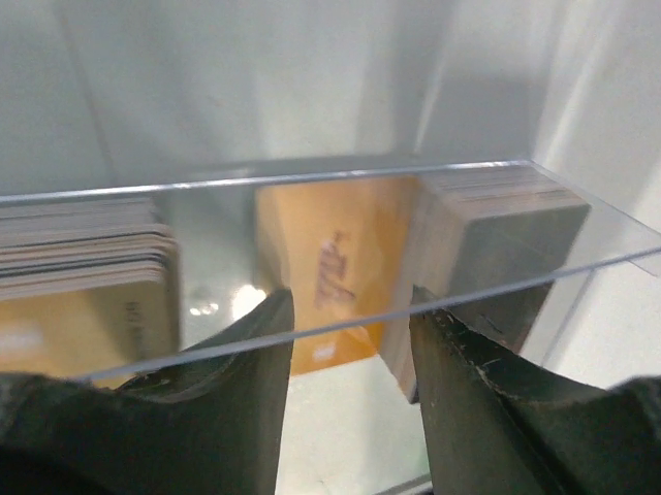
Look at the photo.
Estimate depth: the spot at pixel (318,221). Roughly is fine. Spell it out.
fourteen centimetres

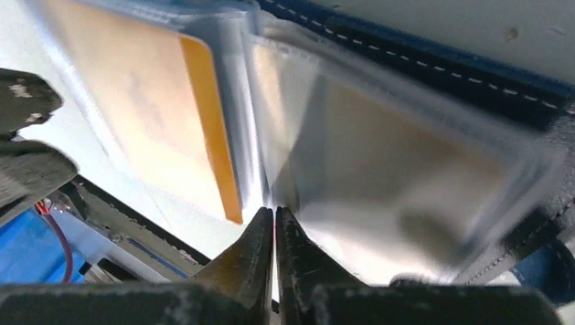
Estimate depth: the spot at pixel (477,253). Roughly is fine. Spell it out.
ten centimetres

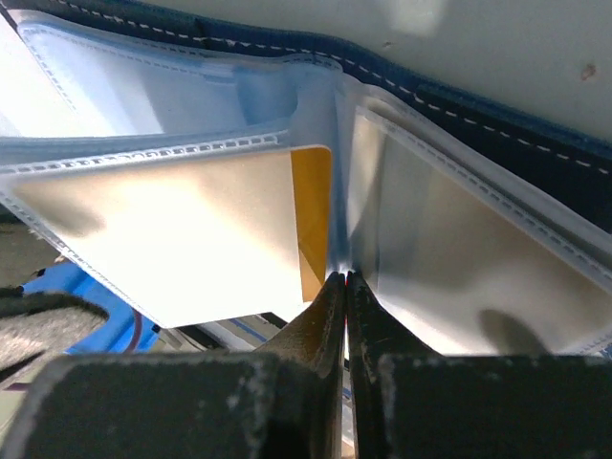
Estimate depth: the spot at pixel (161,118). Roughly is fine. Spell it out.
eleven centimetres

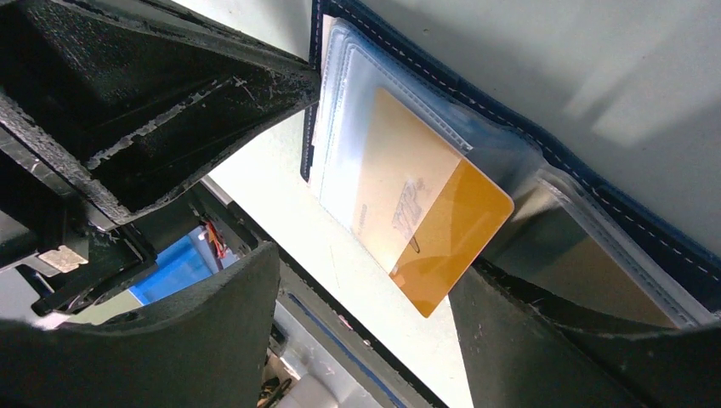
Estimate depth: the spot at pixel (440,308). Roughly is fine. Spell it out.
nineteen centimetres

